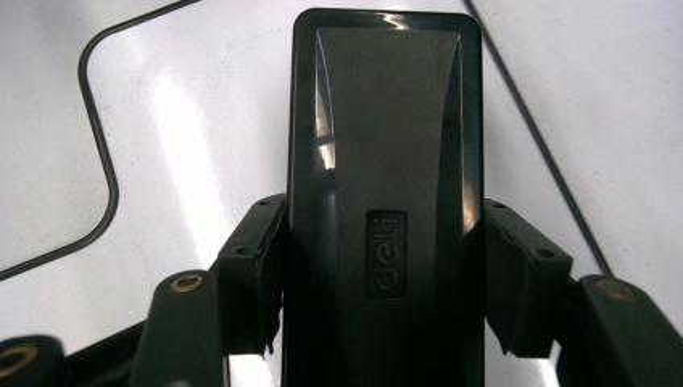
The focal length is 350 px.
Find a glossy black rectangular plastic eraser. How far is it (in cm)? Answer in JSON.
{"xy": [385, 274], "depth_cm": 7.5}
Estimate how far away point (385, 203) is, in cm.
7.7
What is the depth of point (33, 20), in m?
0.15
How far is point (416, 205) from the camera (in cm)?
7.7
